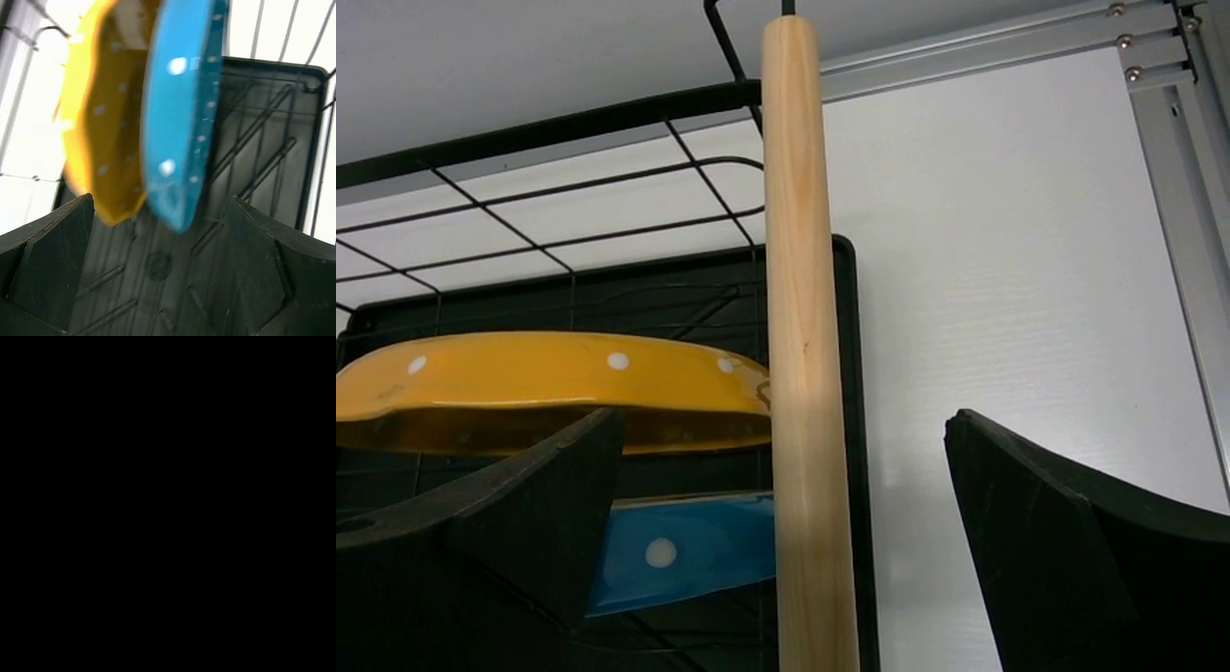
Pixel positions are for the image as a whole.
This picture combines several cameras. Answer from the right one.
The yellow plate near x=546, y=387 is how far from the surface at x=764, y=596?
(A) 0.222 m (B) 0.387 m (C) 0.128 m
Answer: (A)
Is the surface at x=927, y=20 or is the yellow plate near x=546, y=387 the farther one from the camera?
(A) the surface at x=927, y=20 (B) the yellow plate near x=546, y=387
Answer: (A)
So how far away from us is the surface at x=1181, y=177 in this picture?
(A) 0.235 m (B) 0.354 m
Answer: (B)
